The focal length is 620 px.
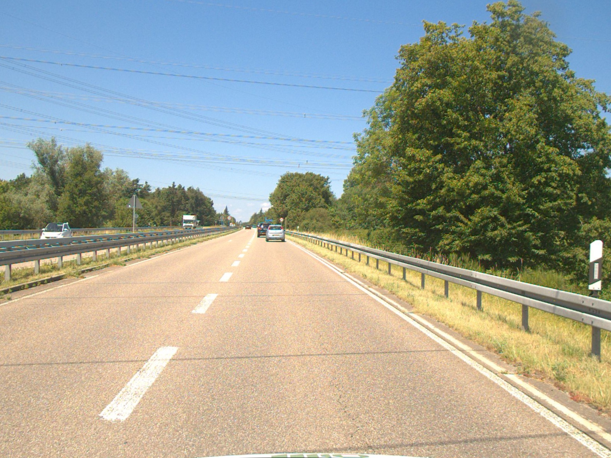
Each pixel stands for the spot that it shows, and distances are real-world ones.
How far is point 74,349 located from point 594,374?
5818 mm

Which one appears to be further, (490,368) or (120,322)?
(120,322)

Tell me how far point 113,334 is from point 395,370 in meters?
4.10

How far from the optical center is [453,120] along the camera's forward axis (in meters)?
25.1

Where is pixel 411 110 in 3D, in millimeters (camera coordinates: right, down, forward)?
(4862, -5180, 28397)

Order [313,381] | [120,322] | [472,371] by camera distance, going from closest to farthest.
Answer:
[313,381]
[472,371]
[120,322]

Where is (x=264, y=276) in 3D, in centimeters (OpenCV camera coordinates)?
(-122, 134, 1823)

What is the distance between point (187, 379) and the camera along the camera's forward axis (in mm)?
6094

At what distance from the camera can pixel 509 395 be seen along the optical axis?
5699 mm

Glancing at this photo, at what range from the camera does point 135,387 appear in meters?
5.78

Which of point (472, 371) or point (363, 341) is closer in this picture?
point (472, 371)

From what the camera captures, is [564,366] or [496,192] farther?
[496,192]

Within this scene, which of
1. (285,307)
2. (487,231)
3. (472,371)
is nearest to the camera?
(472,371)

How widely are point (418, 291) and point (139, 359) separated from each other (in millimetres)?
8194

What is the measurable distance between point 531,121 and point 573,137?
4657mm

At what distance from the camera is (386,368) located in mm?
6687

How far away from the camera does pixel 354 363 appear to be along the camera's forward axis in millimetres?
6950

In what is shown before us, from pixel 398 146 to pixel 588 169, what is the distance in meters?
9.15

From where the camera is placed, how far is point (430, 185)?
2675cm

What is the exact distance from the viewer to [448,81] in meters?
25.5

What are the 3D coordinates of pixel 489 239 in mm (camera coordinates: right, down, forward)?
(7149, 398, 24197)

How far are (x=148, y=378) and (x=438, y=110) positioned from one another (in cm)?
2124

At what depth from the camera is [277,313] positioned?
10669 mm
